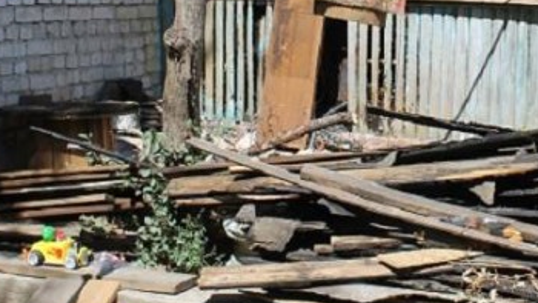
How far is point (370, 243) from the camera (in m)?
5.676
